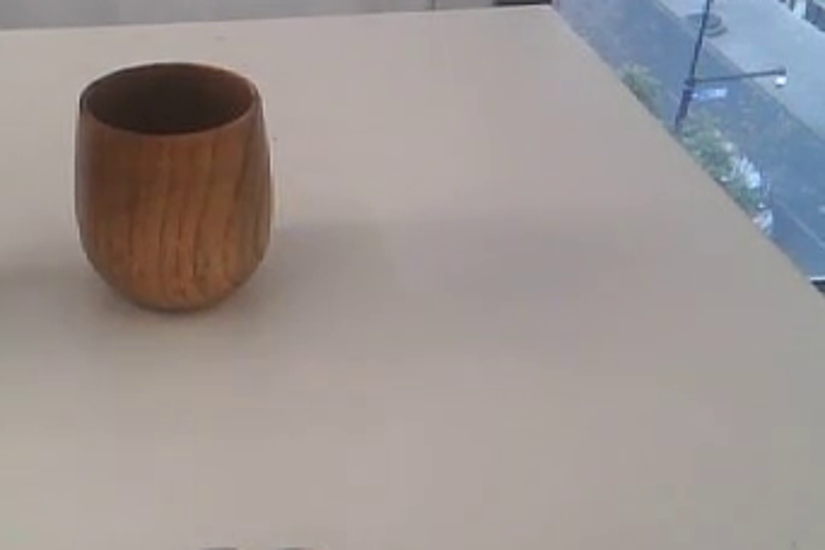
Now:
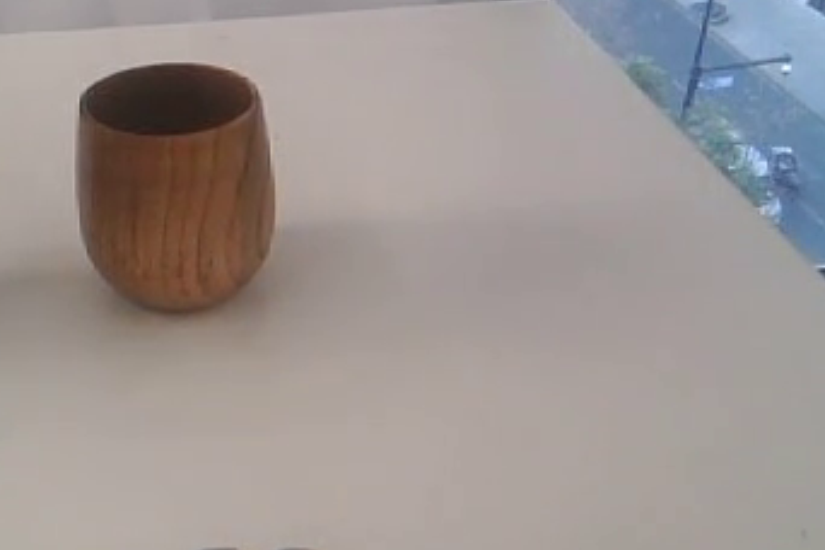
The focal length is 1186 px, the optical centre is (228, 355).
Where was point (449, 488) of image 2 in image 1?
[443, 492]
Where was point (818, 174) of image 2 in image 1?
[810, 188]
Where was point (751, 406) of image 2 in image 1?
[744, 416]
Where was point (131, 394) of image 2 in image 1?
[126, 392]
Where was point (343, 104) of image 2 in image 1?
[342, 107]
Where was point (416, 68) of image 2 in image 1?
[414, 73]
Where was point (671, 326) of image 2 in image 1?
[666, 335]
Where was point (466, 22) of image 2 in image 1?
[465, 28]
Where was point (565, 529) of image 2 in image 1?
[558, 535]
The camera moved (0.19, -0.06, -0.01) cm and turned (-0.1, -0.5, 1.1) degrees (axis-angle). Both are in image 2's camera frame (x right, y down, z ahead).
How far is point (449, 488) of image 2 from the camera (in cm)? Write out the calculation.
Match in image 1: (443, 492)
Lens distortion: small
Corrected for the turn = (443, 492) rotated by (0.1, 0.5, -1.1) degrees = (456, 486)
Shift in x = 456 − 449 = 7 px, too small to triangulate
Depth by eye ≈ 39.6 cm
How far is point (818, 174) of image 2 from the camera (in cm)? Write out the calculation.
Match in image 1: (810, 188)
Lens distortion: small
Corrected for the turn = (810, 188) rotated by (0.1, 0.5, -1.1) degrees = (820, 174)
Shift in x = 820 − 818 = 2 px, too small to triangulate
Depth by eye ≈ 197.6 cm
